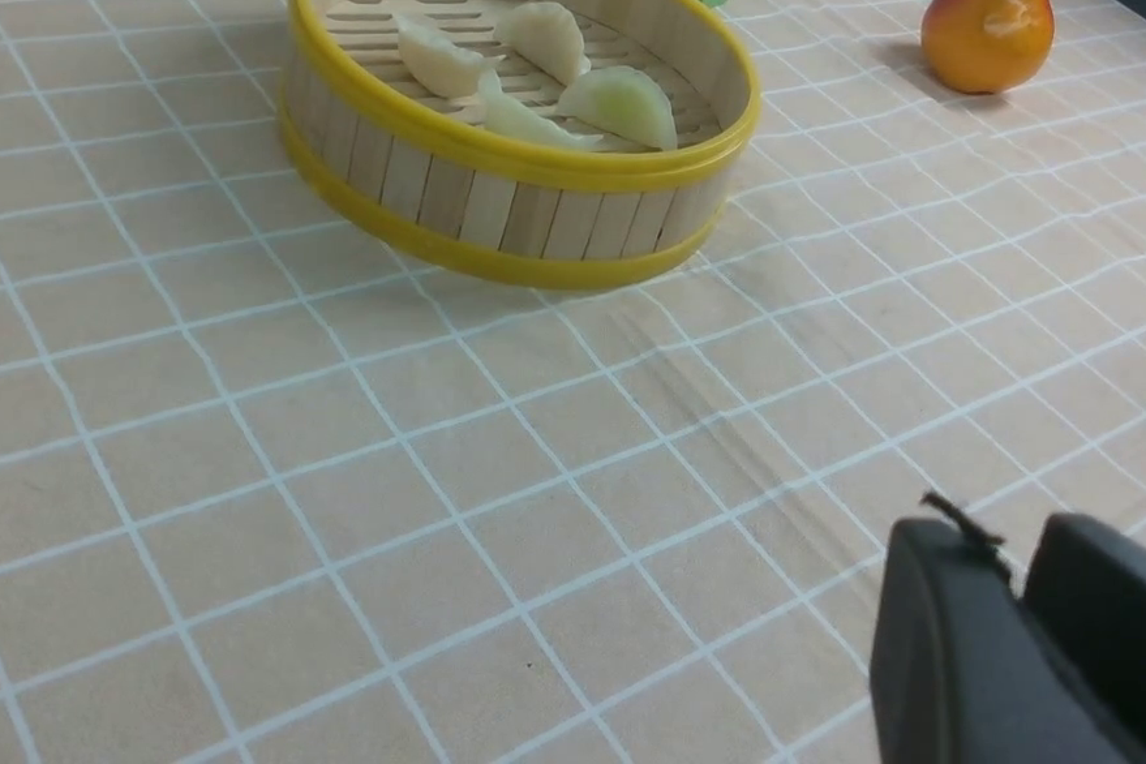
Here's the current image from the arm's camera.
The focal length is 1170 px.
> I'd like to know the width of the dumpling at (x=539, y=31).
Something like 3.1 centimetres.
> In the real world, how long is the dumpling at (x=539, y=31)?
It measures roughly 4.8 centimetres.
> What's the depth to the dumpling at (x=539, y=31)?
58.6 centimetres from the camera.
